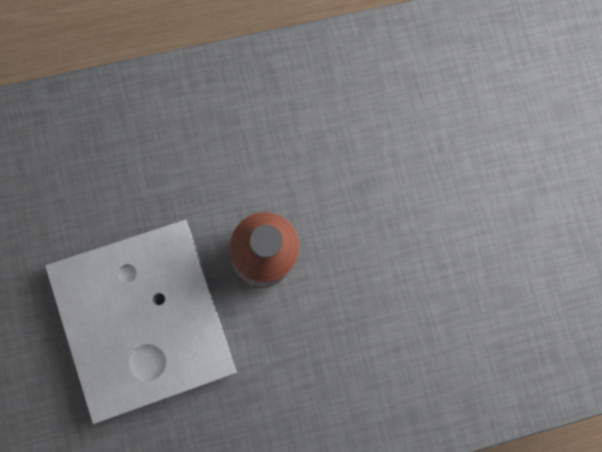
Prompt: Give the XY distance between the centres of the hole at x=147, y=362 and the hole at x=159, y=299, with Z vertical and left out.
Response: 0.067 m

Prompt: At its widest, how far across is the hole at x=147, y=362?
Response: 0.038 m

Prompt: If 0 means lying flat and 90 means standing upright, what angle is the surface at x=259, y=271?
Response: 54 deg

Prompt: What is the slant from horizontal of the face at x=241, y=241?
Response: 54 deg

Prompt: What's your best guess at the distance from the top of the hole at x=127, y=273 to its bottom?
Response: 0.012 m

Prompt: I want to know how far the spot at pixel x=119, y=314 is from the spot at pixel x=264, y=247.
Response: 0.201 m

